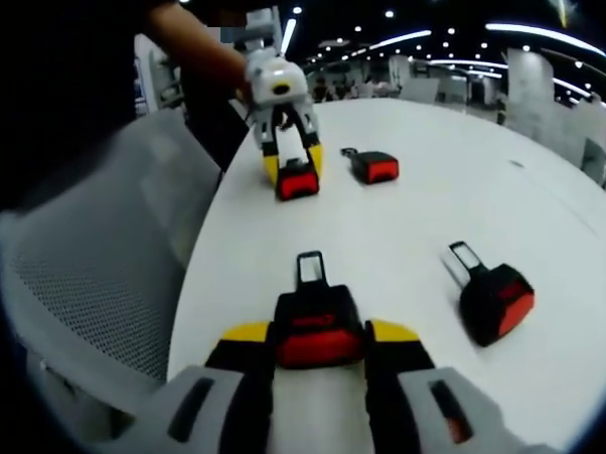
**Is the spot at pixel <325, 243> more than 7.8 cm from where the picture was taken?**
yes

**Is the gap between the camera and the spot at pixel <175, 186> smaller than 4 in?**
no

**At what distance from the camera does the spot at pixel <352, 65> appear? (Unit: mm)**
4411 mm

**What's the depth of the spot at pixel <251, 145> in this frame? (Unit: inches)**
22.5 in

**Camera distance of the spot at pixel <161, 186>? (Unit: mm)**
232 mm

